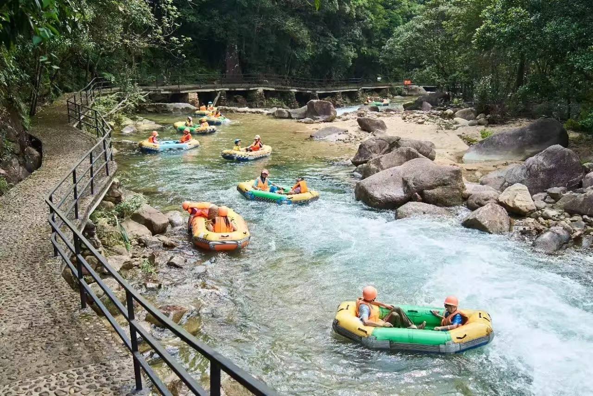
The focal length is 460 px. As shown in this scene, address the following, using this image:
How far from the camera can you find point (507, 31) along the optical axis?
1656cm

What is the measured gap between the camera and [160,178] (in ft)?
51.6

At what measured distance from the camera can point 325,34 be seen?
40.8 metres

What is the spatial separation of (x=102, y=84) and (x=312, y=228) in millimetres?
23606

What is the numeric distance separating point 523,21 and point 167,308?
1562 centimetres

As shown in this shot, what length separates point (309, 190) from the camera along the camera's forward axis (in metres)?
13.8

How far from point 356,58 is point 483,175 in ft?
117

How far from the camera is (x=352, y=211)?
41.8 ft

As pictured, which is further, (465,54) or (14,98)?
(465,54)

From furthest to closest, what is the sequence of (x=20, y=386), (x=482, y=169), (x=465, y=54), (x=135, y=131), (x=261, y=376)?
(x=465, y=54), (x=135, y=131), (x=482, y=169), (x=261, y=376), (x=20, y=386)

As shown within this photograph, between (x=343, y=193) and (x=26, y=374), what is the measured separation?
451 inches

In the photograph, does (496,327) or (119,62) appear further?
(119,62)

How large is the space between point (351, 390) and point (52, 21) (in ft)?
19.3

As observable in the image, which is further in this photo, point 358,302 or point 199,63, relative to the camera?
point 199,63

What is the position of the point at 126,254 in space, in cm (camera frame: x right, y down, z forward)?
(-332, 110, 897)

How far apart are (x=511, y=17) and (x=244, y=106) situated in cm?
2318

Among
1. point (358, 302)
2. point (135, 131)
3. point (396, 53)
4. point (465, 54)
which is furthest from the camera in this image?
point (396, 53)

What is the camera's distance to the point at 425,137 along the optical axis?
22297mm

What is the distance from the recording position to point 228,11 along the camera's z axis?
35.6 meters

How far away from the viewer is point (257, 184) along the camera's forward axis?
1371cm

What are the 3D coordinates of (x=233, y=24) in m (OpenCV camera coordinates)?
(-4.84, -13.33, 35.47)

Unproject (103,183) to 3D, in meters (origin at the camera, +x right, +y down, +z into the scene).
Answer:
(-4.16, -0.31, 9.91)

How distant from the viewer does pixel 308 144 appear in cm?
2266
